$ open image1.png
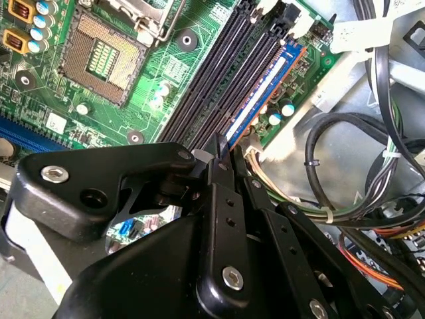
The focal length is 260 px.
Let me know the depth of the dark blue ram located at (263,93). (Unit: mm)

about 151 mm

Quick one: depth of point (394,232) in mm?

about 168 mm

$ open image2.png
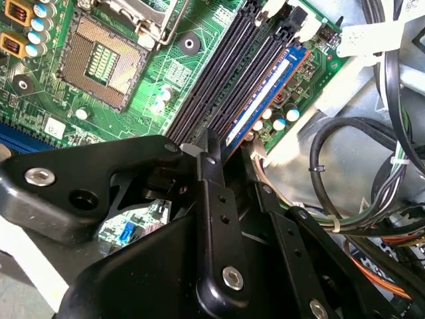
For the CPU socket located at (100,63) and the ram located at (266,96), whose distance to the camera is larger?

the CPU socket

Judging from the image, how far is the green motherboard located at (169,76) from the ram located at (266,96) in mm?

about 61 mm

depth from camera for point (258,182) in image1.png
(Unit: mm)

about 126 mm

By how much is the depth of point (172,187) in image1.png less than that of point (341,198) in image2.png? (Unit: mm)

108 mm

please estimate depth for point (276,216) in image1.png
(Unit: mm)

about 97 mm

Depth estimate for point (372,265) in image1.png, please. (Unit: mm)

about 195 mm

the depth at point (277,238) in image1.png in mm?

about 85 mm

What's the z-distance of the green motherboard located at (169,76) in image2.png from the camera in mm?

about 155 mm

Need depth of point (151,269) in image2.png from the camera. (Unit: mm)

about 63 mm

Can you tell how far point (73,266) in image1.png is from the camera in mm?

about 61 mm

